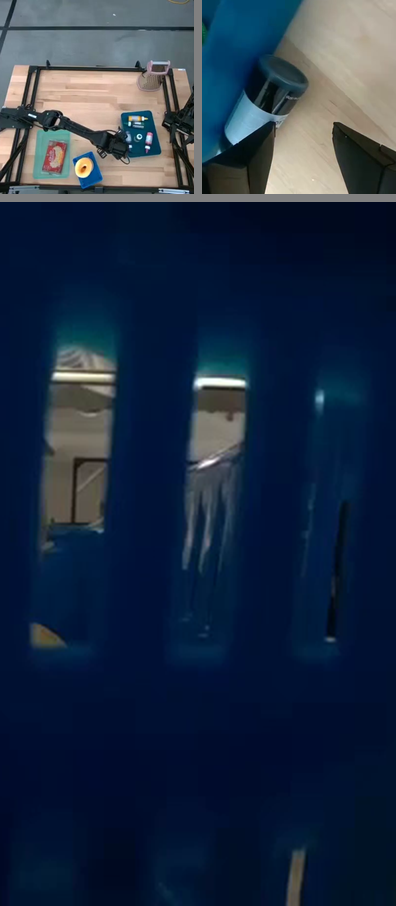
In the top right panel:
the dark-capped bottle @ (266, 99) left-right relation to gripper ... left
